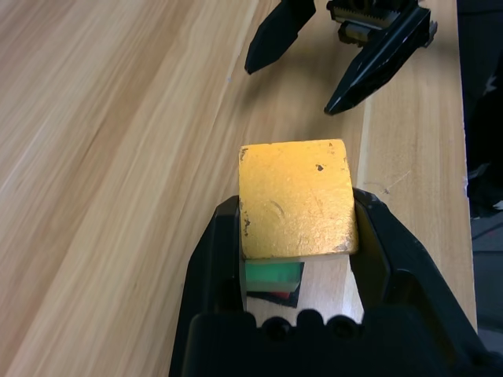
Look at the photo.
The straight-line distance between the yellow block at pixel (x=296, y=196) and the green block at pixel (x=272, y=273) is 0.059 meters.
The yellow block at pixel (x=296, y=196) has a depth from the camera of 0.111 meters.
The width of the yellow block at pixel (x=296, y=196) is 0.041 meters.
